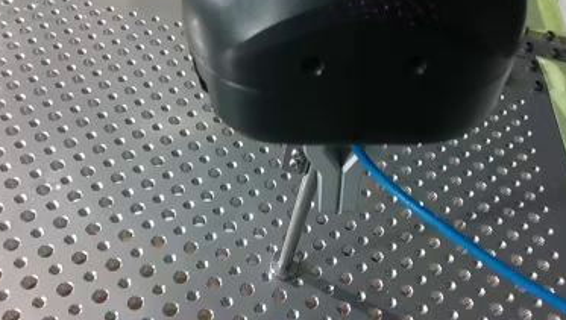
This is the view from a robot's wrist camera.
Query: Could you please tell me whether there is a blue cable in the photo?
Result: Yes, there is.
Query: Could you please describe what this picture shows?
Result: A dark, rounded device with grey jaw-like parts beneath it is seen above a metal surface full of holes, with a metal post standing on the surface and a blue cable running off to the right.
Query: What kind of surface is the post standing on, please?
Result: It is standing on a grey metal surface covered in rows of round holes.
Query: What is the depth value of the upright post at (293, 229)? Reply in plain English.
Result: The distance between the lens and the upright post at (293, 229) is 0.248 metres.
